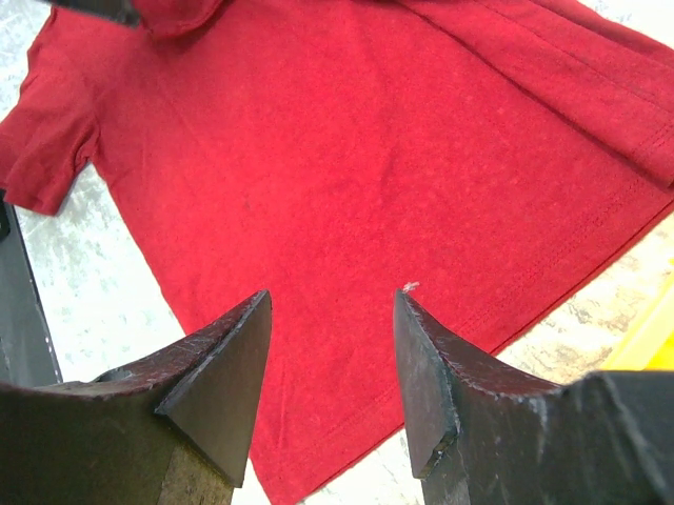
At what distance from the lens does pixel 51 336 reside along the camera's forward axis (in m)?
0.434

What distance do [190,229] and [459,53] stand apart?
26.7 cm

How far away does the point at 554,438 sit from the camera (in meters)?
0.040

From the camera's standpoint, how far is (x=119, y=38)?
0.450 meters

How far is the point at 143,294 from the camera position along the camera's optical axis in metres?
0.388

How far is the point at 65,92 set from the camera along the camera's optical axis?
18.52 inches

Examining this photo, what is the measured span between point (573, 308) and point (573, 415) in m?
0.246

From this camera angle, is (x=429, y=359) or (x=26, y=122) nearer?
(x=429, y=359)

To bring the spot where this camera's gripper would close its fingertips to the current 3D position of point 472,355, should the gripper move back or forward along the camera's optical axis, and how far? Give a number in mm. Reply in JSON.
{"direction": "back", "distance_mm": 60}

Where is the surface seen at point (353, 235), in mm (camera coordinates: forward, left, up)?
(313, -6, 11)

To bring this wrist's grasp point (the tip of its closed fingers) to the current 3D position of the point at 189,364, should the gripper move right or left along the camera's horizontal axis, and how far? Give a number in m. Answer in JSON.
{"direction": "left", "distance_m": 0.026}

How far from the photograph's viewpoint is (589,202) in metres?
0.254

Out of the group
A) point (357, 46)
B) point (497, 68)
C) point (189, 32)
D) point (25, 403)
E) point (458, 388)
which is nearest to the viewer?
point (25, 403)

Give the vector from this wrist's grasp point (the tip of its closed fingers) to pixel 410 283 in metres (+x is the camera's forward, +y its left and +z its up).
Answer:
(0.142, -0.051, -0.005)

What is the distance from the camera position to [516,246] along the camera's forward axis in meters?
0.267

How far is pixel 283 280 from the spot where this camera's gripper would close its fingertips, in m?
0.187

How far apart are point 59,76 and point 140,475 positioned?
22.39 inches

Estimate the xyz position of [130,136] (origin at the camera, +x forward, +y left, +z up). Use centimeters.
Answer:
(42.2, 22.1, 11.7)

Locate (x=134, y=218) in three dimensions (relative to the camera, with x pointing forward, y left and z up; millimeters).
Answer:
(405, 208, 31)

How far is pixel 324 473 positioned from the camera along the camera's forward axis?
0.977 ft

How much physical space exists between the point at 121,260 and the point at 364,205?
25.7 cm

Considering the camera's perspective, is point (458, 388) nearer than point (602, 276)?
Yes

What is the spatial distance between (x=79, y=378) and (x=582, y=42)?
0.510m

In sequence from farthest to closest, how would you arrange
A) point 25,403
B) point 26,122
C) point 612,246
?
point 26,122
point 612,246
point 25,403

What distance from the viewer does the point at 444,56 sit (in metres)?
0.302

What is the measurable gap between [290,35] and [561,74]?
22.3cm

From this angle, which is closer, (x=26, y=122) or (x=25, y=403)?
(x=25, y=403)
